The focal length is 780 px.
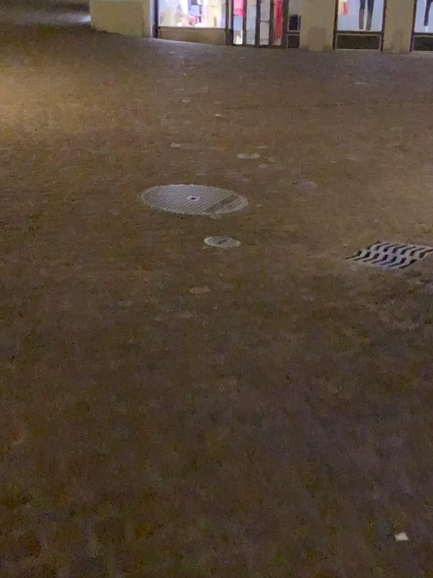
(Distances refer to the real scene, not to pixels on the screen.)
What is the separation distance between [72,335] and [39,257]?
0.93m

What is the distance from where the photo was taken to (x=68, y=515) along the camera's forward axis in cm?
203

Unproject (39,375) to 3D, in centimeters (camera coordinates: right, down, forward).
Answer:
(-62, 30, 274)

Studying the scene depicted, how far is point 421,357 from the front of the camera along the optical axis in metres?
3.01

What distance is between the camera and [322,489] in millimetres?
2201

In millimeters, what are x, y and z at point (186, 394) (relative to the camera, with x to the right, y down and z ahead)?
(-102, 361, 2663)

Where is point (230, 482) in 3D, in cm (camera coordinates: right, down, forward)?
(4, 55, 221)

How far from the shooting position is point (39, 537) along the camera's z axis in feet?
6.37

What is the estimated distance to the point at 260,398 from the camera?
2664 millimetres

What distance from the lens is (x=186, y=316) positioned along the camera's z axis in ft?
10.7

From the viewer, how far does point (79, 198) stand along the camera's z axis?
15.9 ft

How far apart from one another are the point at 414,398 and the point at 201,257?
1589mm

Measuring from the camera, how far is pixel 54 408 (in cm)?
253

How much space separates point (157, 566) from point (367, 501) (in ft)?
2.12

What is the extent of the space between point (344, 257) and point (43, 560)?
8.65 ft

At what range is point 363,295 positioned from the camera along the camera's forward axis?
359 centimetres
